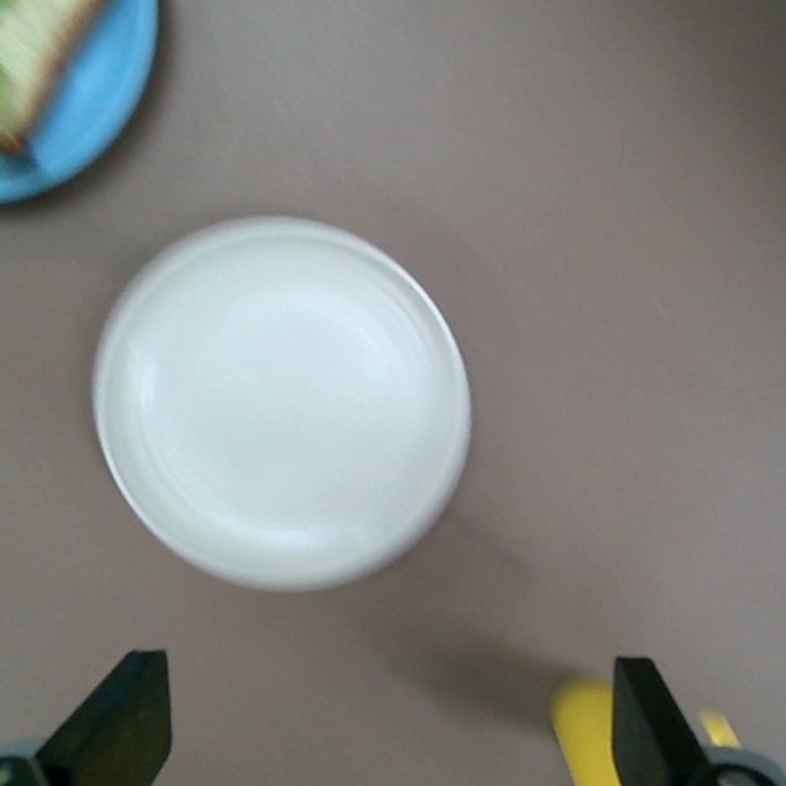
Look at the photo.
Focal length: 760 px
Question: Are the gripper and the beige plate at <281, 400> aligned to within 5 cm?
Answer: No.

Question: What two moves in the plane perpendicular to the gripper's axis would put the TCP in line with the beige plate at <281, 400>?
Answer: Left 8.1 cm, up 2.7 cm.

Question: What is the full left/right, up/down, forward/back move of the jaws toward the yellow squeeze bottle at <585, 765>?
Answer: Right 9.1 cm, down 18.1 cm, forward 24.8 cm.

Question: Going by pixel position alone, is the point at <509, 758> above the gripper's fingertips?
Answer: No.

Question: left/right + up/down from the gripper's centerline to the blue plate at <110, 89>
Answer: Left 16.2 cm, up 19.2 cm.

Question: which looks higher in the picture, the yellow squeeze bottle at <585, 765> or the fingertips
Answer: The fingertips.

